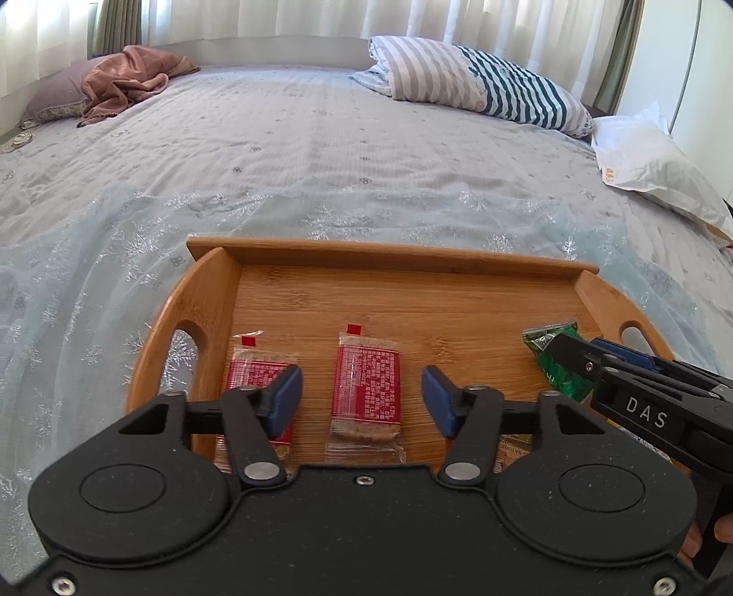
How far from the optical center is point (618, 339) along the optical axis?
234 mm

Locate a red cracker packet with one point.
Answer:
(368, 381)

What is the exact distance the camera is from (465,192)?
394 millimetres

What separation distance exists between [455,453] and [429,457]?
4.11 inches

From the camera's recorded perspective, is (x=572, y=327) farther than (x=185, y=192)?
No

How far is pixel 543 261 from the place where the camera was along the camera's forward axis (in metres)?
0.282

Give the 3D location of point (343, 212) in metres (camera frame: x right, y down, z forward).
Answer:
(-0.020, -0.073, 0.322)

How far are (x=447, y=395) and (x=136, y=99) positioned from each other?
97.1 centimetres

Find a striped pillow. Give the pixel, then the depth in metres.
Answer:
(481,87), 0.904 metres

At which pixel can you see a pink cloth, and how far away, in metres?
[128,80], 0.600 metres

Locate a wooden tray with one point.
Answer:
(390, 262)

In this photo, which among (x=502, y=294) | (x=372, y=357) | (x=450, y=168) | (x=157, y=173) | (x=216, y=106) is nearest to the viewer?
(x=372, y=357)

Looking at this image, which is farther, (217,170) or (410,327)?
(217,170)

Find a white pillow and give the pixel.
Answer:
(651, 170)

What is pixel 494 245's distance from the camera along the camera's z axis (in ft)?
1.046

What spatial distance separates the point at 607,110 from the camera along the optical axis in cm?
125.9

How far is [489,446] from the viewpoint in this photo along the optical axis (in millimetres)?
67

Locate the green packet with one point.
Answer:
[565,381]

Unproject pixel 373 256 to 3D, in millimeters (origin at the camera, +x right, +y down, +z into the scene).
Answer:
(6, -23, 251)

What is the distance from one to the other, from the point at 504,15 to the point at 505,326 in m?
1.563

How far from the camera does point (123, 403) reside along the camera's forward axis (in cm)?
14.8

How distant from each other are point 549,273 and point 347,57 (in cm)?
133.5

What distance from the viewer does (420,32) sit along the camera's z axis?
1124 mm
